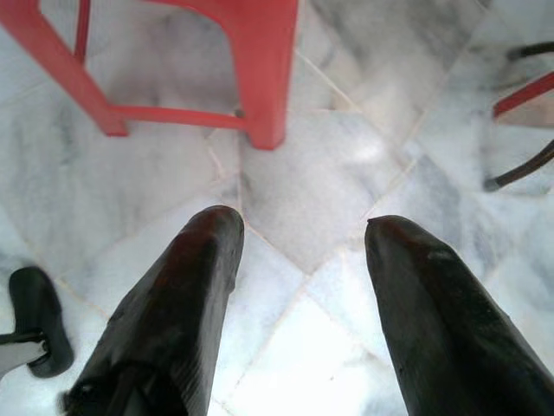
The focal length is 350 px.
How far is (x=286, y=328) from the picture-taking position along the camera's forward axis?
66.3 centimetres

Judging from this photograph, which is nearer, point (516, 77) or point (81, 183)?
point (81, 183)

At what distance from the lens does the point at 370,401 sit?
0.692 m

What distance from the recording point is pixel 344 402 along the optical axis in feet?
2.239

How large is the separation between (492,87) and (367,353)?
0.613 metres

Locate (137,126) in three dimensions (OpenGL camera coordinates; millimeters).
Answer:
(-255, 143, -650)

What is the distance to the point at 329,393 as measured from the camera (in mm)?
678

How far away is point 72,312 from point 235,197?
362 mm

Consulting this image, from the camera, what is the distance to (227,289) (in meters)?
0.084

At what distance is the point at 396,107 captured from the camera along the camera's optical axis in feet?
2.306

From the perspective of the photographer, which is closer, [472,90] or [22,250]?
[22,250]

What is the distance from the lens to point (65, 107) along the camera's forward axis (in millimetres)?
636

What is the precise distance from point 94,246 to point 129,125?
0.762 feet

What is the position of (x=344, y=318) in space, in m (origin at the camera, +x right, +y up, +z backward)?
(0.135, -0.222, -0.676)

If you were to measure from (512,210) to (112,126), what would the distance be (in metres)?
0.811

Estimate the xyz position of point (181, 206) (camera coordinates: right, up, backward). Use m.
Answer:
(-0.175, -0.005, -0.657)

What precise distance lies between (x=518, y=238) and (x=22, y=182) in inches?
38.25

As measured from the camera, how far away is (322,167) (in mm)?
684

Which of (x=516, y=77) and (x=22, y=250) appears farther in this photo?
(x=516, y=77)

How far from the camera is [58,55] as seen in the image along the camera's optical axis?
1.378 ft

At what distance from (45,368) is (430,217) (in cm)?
76.6
